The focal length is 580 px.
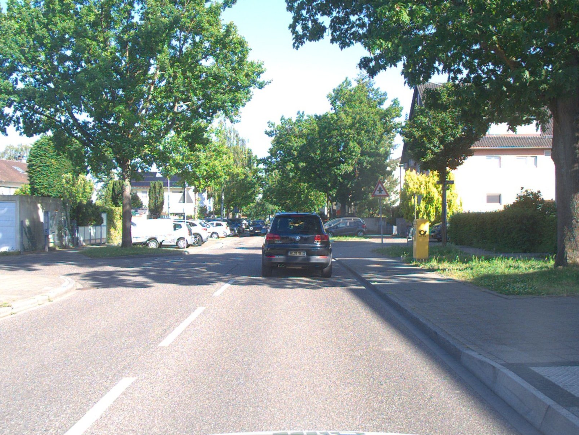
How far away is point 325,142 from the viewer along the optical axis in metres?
53.0

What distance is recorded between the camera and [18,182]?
2470 inches

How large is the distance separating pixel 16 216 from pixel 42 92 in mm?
6156

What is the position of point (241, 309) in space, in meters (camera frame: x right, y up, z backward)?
(-0.80, -1.44, -9.70)

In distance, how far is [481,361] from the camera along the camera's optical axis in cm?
587

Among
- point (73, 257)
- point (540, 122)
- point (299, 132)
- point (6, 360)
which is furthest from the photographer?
point (299, 132)

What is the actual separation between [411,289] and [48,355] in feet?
23.2

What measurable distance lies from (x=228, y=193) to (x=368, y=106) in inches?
706

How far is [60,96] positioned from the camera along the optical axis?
23.3 m

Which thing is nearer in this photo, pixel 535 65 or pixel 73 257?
pixel 535 65

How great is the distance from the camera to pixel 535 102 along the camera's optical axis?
12.5 meters

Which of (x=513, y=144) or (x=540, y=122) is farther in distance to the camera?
(x=513, y=144)

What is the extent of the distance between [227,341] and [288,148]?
52730 mm

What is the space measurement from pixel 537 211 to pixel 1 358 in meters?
20.1

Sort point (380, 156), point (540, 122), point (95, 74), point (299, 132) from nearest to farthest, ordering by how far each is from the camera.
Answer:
point (540, 122)
point (95, 74)
point (299, 132)
point (380, 156)

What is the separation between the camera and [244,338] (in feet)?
24.0

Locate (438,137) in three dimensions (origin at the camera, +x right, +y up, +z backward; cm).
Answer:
(593, 304, -2334)

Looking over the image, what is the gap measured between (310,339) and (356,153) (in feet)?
142

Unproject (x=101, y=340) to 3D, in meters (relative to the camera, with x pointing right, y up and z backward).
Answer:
(-2.32, -1.45, -7.22)

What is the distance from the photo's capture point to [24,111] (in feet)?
72.9

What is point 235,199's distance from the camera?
2969 inches

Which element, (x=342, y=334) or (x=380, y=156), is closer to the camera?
(x=342, y=334)

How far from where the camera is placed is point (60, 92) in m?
23.7
